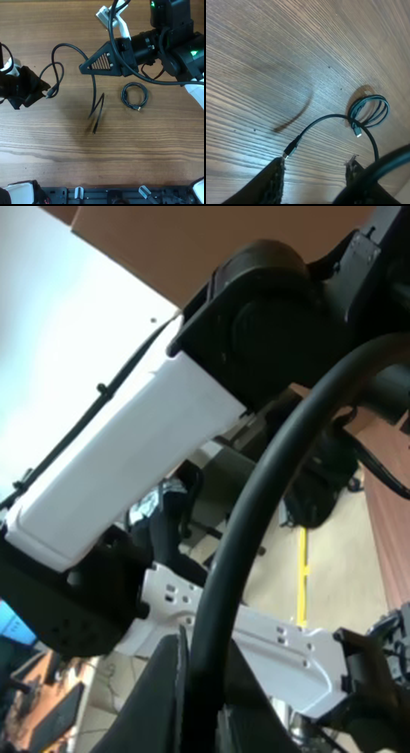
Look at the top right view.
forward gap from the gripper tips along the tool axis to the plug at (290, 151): 0.20 metres
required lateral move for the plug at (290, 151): left
